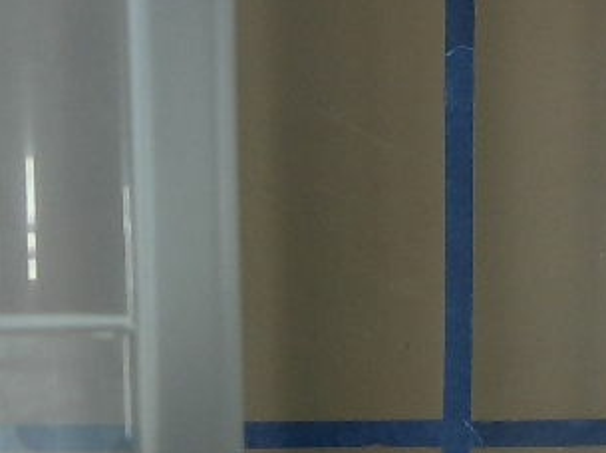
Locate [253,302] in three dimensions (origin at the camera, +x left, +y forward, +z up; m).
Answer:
(0.017, 0.327, -0.026)

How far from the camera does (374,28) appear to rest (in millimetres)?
308

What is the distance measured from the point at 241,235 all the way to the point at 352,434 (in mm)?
82

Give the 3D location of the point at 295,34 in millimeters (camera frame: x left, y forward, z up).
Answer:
(3, 309, 65)

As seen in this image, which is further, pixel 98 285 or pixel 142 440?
pixel 98 285

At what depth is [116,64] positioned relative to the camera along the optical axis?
1.023ft

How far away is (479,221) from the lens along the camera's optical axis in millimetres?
319

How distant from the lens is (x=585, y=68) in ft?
1.012

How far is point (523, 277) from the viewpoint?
1.059ft

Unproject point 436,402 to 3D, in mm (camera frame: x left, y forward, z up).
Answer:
(-47, 332, -62)

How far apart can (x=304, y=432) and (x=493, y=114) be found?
0.130 m

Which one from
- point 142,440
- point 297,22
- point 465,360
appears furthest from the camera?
point 465,360

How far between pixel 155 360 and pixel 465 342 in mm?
164

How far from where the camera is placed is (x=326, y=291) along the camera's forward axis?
32.5 centimetres

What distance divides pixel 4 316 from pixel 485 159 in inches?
6.86

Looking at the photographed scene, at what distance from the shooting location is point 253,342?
0.329 m

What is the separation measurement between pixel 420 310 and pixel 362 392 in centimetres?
3.6

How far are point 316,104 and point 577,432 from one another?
15.0 centimetres

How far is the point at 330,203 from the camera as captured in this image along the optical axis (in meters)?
0.319

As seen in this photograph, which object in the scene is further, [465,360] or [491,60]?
[465,360]

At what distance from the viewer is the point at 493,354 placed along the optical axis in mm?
328

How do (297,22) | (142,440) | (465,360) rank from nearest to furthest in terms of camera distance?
(142,440) < (297,22) < (465,360)
